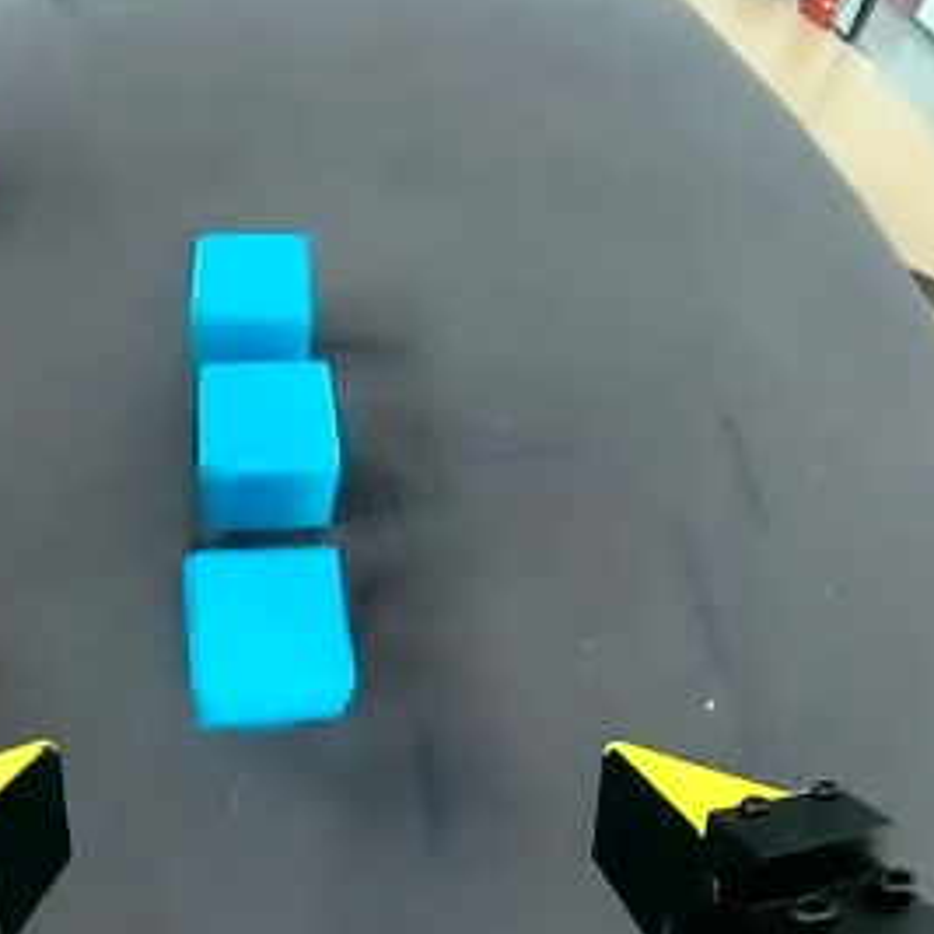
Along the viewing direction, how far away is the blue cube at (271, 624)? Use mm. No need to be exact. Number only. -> 136
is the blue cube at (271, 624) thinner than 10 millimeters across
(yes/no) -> no
